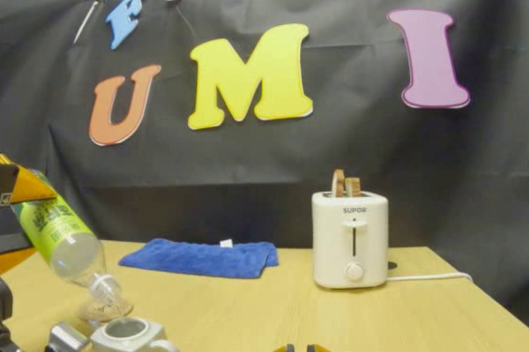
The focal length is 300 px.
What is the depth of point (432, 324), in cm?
33.2
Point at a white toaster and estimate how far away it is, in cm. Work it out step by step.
Pixel: (350, 219)
Edges: (313, 239), (387, 239)
Size in the image = 387 - 313 = 74 px
Real size ~ 12.0 cm
Distance from the camera = focal length * real size / size in the image = 300 * 12.0 / 74 = 48.6 cm
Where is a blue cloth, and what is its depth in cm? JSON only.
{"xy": [238, 261], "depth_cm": 61.6}
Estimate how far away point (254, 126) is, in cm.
71.7
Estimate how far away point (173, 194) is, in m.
0.780
